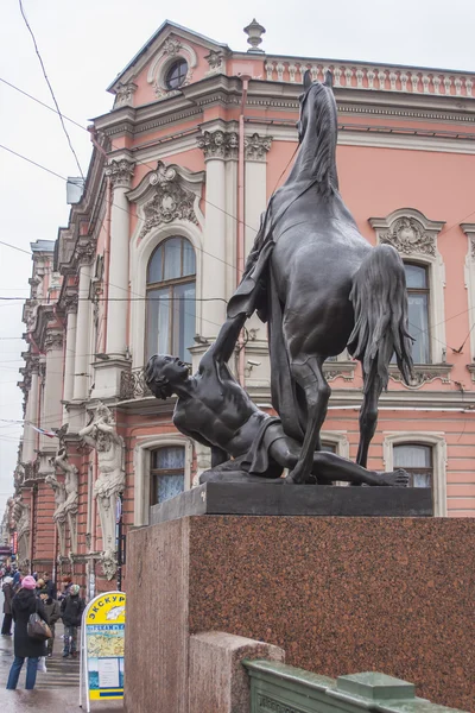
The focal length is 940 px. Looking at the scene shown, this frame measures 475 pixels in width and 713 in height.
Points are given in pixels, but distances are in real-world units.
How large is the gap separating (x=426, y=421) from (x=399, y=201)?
16.3 feet

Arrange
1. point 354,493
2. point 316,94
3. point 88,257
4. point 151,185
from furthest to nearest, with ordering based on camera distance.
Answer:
1. point 88,257
2. point 151,185
3. point 316,94
4. point 354,493

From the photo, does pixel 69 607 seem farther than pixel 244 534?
Yes

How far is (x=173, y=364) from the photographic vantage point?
5441mm

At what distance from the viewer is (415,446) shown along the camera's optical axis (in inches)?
801

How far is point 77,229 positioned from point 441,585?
26689 millimetres

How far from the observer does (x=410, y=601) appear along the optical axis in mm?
4195

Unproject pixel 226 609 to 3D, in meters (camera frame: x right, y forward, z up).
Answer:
(-0.05, 4.08, -1.09)

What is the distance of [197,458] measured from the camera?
63.2ft

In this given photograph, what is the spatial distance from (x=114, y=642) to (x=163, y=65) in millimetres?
15774

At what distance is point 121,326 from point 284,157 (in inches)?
209

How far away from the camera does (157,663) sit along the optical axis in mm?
4738

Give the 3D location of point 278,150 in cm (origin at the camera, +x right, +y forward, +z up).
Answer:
(91, 2091, 456)

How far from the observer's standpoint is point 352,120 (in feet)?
69.9

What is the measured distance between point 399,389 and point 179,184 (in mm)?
6772

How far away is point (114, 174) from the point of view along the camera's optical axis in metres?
22.4

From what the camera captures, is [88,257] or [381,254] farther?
[88,257]

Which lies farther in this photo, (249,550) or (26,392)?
(26,392)

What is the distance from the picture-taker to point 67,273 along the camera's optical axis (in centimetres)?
3347

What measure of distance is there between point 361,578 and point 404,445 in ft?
53.8

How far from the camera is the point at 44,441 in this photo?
138 ft

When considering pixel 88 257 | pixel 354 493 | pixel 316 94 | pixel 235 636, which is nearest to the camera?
pixel 235 636

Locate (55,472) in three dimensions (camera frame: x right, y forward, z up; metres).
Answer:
(-6.93, 35.91, -4.40)
